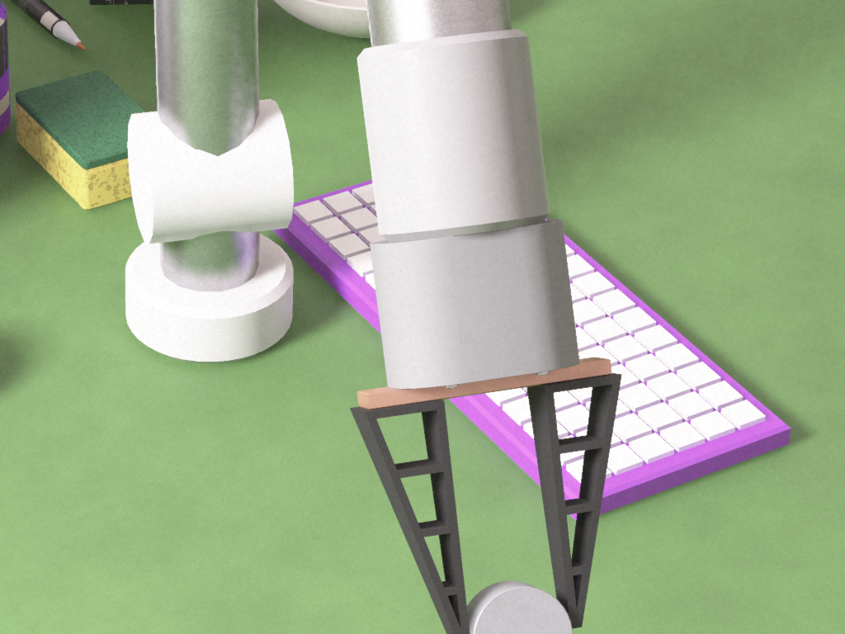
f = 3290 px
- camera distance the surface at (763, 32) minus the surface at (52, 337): 1 ft.
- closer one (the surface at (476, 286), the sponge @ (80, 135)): The surface at (476, 286).
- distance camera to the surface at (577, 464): 5 ft.
